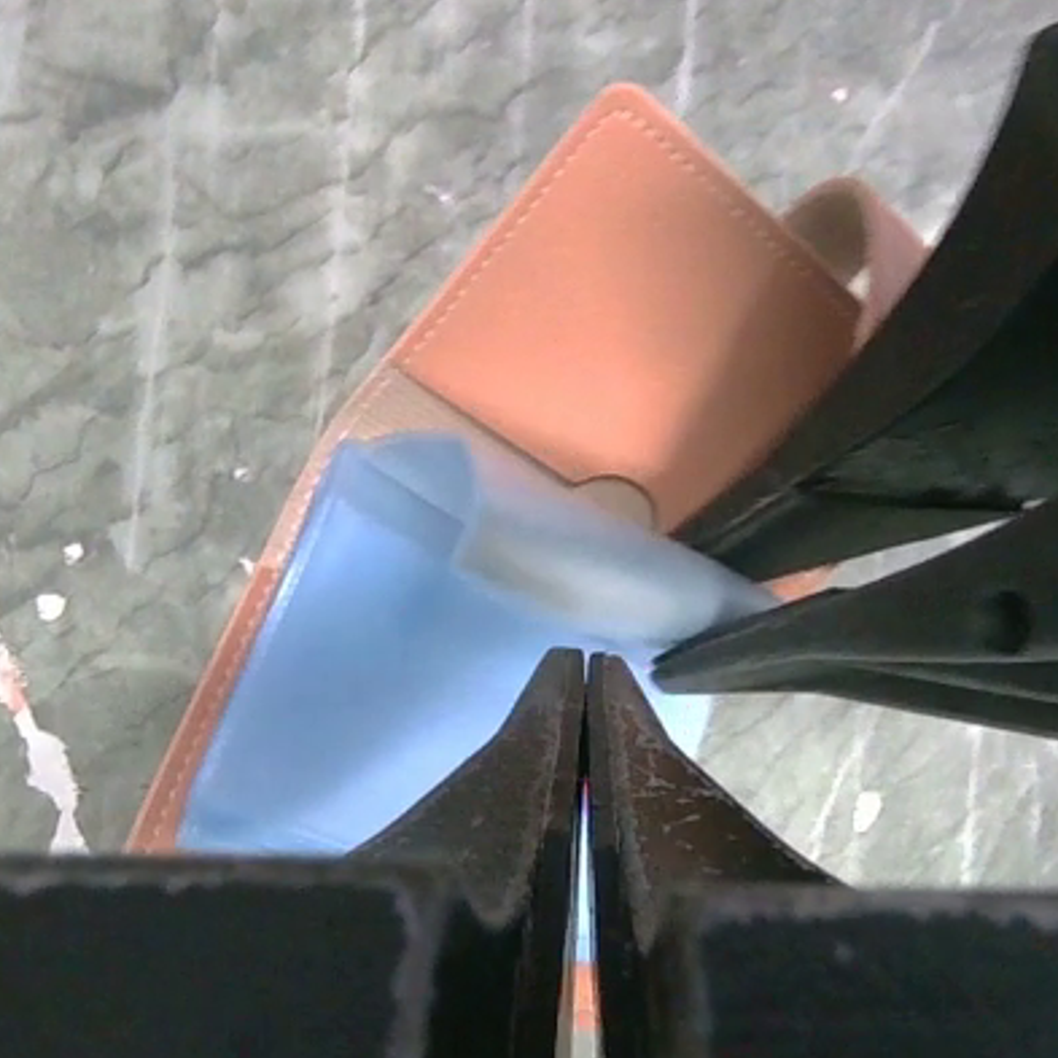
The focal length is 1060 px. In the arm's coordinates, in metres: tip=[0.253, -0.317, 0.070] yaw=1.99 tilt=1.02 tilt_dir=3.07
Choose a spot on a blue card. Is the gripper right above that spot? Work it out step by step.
Blue card: at (345, 690)
Where the gripper would land: (463, 654)
Error right in the image ≈ -0.019 m
Error up in the image ≈ -0.004 m
Image right, in the arm's axes = (cos(yaw), sin(yaw)) = (cos(1.99), sin(1.99)) = (-0.407, 0.913)
Image up, in the arm's axes = (-sin(yaw), cos(yaw)) = (-0.913, -0.407)
Move = error right × image right + error up × image up = -0.019 × (-0.407, 0.913) + (-0.004) × (-0.913, -0.407) = (0.011, -0.016) m
New position = tip + move = (0.253, -0.317) + (0.011, -0.016) = (0.264, -0.333) m
Length of the move = √(0.011² + (-0.016)²) = 0.019 m
Lined up (within 0.02 m)? 0.019 < 0.02, so yes
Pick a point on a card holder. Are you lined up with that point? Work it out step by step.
Card holder: at (642, 300)
Where the gripper would land: (463, 654)
Error right in the image ≈ 0.024 m
Error up in the image ≈ 0.061 m
Image right, in the arm's axes = (cos(yaw), sin(yaw)) = (cos(1.99), sin(1.99)) = (-0.407, 0.913)
Image up, in the arm's axes = (-sin(yaw), cos(yaw)) = (-0.913, -0.407)
Move = error right × image right + error up × image up = 0.024 × (-0.407, 0.913) + 0.061 × (-0.913, -0.407) = (-0.065, -0.003) m
New position = tip + move = (0.253, -0.317) + (-0.065, -0.003) = (0.188, -0.320) m
Length of the move = √((-0.065)² + (-0.003)²) = 0.065 m
Lined up (within 0.02 m)? 0.065 ≥ 0.02, so no
